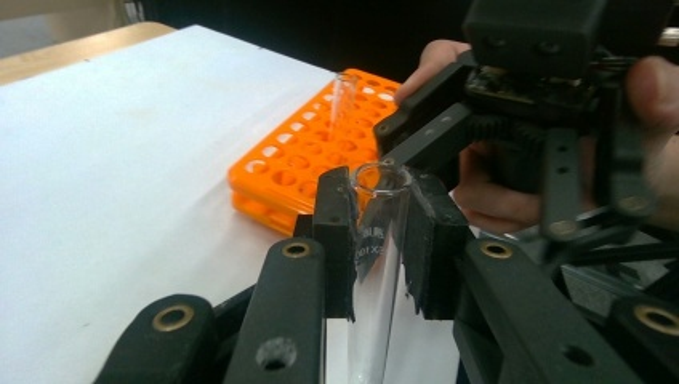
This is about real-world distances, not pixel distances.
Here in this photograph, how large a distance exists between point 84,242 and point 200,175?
0.333 ft

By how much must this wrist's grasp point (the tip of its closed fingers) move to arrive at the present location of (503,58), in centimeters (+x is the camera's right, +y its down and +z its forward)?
(5.4, -5.9, 2.2)

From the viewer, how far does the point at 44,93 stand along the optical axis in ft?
1.18

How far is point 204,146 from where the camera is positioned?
338mm

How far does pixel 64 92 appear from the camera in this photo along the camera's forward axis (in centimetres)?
36.7

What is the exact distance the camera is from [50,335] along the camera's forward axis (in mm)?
192

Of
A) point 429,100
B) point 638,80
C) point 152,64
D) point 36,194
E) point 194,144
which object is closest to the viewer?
point 638,80

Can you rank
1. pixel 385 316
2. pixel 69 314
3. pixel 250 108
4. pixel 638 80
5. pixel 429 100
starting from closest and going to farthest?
pixel 385 316 → pixel 638 80 → pixel 429 100 → pixel 69 314 → pixel 250 108

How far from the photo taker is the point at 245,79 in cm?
45.3

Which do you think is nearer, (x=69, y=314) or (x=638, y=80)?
(x=638, y=80)

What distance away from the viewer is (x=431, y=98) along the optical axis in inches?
6.65

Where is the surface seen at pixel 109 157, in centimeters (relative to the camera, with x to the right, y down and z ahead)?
(-20.2, -3.0, 30.5)

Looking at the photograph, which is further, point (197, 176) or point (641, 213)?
point (197, 176)

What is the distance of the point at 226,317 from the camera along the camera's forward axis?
6.8 centimetres

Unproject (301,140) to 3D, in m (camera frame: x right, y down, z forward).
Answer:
(-0.030, -0.042, 0.289)

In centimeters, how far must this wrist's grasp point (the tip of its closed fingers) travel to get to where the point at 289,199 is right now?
13.2

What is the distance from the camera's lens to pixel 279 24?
1.17 m

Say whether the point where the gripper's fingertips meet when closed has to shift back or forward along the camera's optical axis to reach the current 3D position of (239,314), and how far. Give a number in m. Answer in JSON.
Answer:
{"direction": "back", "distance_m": 0.042}

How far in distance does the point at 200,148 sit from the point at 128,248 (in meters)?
0.13

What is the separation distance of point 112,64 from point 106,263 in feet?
1.02

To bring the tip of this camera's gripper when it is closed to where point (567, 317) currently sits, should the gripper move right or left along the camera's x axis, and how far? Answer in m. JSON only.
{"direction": "right", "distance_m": 0.025}

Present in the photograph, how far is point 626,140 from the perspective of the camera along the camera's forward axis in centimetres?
12.5

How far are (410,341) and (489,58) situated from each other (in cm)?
17.4

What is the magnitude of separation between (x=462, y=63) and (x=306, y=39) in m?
1.09

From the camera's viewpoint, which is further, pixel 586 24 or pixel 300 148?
pixel 300 148

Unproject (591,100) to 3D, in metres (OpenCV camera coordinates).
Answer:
(0.100, -0.036, 0.135)

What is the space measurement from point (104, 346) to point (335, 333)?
0.432 feet
